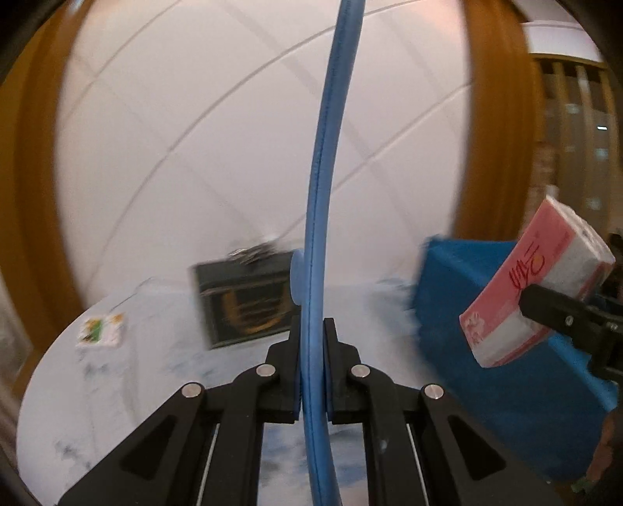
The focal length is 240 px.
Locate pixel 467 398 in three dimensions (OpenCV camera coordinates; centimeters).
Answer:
(31.1, 26.8, 34.2)

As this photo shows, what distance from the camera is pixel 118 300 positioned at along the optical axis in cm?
61.3

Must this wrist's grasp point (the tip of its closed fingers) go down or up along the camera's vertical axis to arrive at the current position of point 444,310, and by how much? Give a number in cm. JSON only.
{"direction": "down", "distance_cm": 6.1}

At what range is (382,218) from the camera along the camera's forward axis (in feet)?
2.60

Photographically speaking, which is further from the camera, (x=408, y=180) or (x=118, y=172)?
(x=408, y=180)

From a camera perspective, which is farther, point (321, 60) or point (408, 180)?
point (408, 180)

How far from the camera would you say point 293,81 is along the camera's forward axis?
0.53 m

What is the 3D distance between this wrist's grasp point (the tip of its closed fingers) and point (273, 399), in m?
0.06

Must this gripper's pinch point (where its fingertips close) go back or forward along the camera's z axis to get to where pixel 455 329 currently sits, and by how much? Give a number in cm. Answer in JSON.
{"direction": "forward", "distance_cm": 25.3}

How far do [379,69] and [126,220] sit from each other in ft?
3.00

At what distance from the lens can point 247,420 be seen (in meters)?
0.06

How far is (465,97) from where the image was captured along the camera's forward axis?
0.65 metres

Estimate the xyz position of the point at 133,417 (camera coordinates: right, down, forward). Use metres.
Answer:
(-0.348, 0.307, 0.300)

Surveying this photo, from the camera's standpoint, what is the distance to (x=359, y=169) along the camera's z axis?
0.70m

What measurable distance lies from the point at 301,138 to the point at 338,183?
0.18 metres

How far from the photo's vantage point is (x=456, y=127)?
0.71 meters

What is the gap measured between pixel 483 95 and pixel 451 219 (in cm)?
56.4

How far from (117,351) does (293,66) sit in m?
0.90

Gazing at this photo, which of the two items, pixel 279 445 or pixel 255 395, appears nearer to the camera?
pixel 255 395

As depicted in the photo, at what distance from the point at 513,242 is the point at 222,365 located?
0.89 meters

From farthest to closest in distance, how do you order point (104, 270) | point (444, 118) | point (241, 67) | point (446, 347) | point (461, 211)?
point (461, 211)
point (444, 118)
point (104, 270)
point (241, 67)
point (446, 347)

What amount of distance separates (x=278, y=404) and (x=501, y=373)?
15.58 inches

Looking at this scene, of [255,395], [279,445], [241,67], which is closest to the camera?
[255,395]

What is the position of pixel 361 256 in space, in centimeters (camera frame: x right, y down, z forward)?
(18.0, -2.3, 83.4)

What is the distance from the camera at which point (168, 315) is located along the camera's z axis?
60.4 centimetres

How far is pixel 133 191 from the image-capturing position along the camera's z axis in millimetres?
533

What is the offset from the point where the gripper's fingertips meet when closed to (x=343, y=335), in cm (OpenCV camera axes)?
(9.0, 15.9, 48.5)
